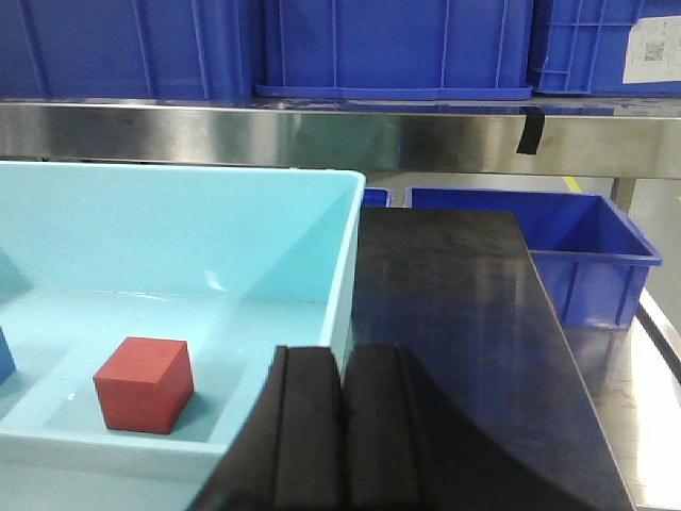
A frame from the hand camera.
Query: How much jaw opening does the red cube require (centimetres)? Just the number.
Result: 5.4
Query: Can you measure the light-teal bin to the red cube (centimetres)? Just the number.
Result: 10.5
